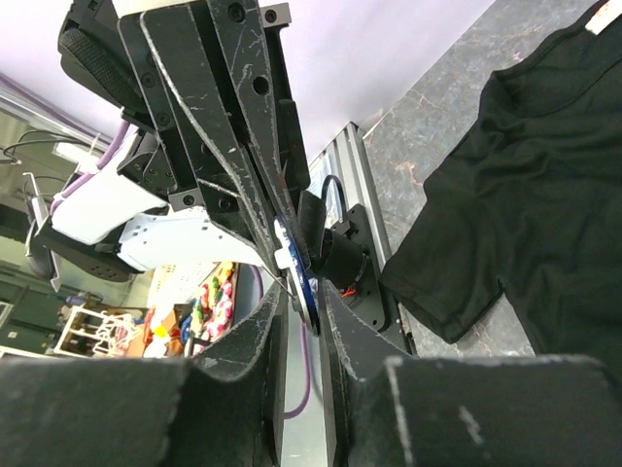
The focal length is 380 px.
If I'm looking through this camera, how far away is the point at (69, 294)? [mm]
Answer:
4590 millimeters
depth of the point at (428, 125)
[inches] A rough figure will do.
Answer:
20 inches
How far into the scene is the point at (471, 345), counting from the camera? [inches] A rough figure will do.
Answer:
13 inches
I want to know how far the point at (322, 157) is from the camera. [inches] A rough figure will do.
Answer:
29 inches
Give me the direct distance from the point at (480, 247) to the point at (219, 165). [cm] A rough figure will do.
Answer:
26 centimeters
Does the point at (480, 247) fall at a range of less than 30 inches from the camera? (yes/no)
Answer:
yes
